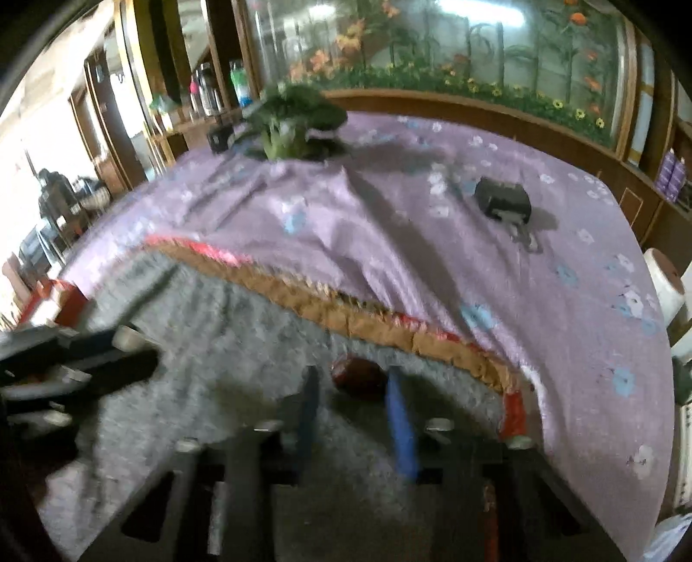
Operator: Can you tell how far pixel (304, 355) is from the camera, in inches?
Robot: about 5.5 inches
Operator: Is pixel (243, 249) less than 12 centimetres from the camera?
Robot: no
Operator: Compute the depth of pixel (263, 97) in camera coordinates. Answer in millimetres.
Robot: about 266 millimetres
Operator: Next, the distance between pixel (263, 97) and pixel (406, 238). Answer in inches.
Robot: about 11.4 inches
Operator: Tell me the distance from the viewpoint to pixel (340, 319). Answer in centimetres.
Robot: about 14.6 centimetres
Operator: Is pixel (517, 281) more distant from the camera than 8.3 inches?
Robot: no
